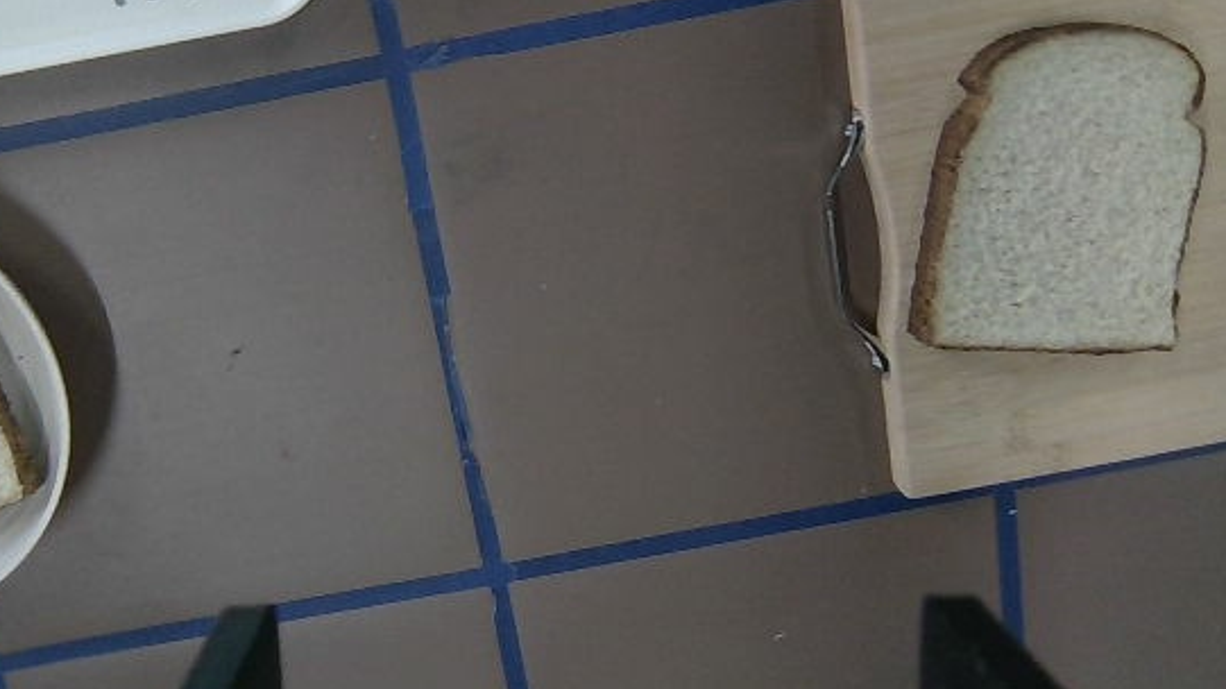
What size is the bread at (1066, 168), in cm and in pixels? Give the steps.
Real size ≈ 13.4 cm
Endpoints: (1038, 348), (1089, 23)
Size in pixels = √((1089 − 1038)² + (348 − 23)²) = 329 px
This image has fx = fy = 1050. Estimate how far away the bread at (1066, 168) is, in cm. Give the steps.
Depth = focal length × real size / size in pixels = 1050 × 13.4 / 329 = 42.8 cm
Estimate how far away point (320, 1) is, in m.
0.43
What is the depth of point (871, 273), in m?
0.46
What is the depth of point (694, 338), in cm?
46.4
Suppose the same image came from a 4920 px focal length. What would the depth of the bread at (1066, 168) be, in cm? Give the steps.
Depth = focal length × real size / size in pixels = 4920 × 13.4 / 329 = 200.4 cm
